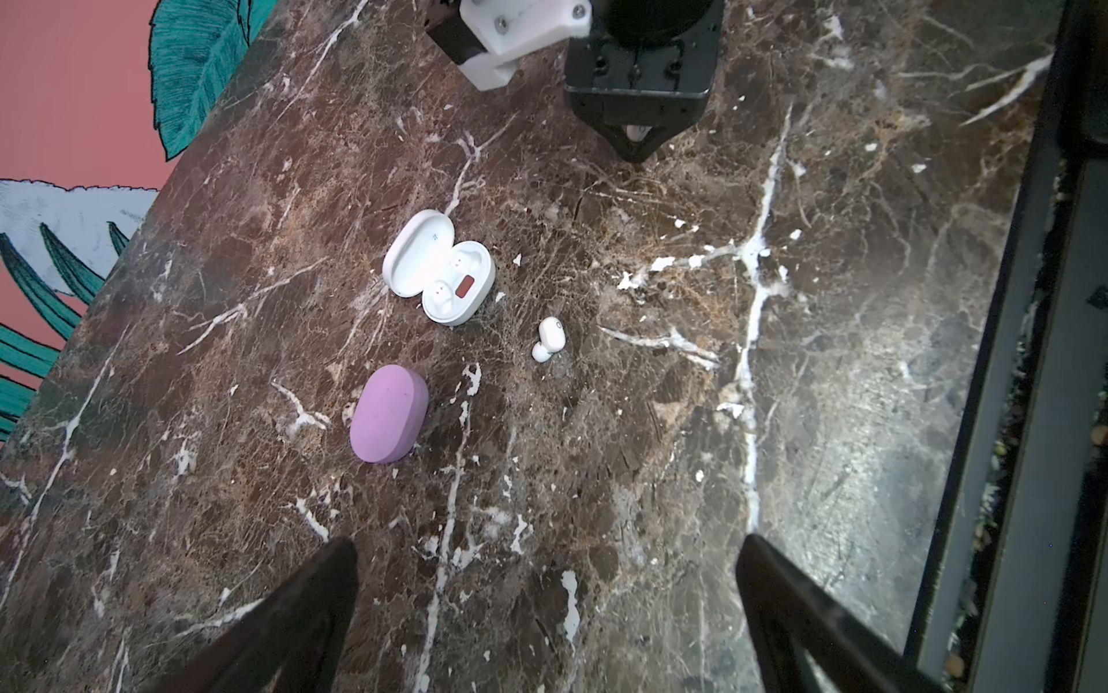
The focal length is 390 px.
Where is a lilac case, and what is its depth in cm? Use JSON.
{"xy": [390, 410], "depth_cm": 24.8}
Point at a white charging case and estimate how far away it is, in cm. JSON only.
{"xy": [421, 251], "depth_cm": 26.2}
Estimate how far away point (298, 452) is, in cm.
29.1
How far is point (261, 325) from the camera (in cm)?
33.6
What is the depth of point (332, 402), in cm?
29.5
